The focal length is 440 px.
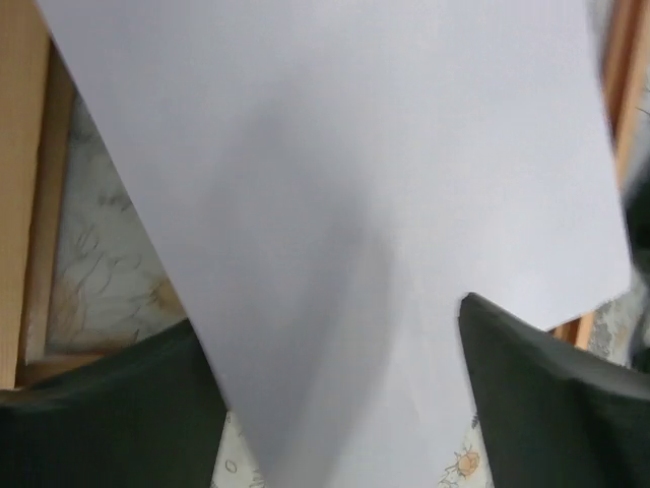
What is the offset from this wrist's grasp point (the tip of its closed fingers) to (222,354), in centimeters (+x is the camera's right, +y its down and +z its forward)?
(-3.8, 1.2, -2.0)

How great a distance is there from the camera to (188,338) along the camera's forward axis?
0.357ft

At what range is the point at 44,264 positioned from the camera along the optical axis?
0.543ft

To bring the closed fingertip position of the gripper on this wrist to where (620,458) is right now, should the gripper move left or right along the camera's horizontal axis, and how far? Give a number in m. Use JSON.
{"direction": "right", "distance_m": 0.033}

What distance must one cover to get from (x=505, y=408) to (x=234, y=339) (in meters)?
0.077

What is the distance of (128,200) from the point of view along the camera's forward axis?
175 millimetres

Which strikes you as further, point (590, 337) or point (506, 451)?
point (590, 337)

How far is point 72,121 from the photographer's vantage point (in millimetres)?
164

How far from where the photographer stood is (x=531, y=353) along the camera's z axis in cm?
9.0

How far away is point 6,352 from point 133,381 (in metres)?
0.107

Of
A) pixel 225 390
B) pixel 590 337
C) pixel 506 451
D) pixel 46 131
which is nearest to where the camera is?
pixel 506 451

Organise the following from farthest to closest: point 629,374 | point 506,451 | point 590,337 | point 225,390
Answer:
point 590,337 > point 225,390 > point 506,451 > point 629,374

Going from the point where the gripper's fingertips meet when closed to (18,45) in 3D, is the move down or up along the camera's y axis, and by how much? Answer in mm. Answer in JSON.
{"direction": "up", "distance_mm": 83}

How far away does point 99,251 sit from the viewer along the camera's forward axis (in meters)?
0.173

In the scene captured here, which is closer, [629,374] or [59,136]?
[629,374]

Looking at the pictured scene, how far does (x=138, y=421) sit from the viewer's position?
83 mm

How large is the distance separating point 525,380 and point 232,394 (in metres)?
0.083

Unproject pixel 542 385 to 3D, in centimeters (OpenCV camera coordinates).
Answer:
(4.3, 2.8, 8.4)

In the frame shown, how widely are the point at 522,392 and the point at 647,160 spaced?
0.316 m

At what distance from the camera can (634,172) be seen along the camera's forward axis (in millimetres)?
312

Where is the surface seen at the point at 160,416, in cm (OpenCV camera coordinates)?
(-3.4, 3.5, 9.2)

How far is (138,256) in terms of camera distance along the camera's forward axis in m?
0.179

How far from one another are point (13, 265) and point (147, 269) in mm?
44

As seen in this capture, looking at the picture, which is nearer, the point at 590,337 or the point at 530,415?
the point at 530,415

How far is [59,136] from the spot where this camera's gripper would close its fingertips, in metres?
0.119

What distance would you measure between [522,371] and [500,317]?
0.020 metres

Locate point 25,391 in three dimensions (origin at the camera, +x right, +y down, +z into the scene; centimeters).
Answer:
(-4.8, 2.4, 7.2)
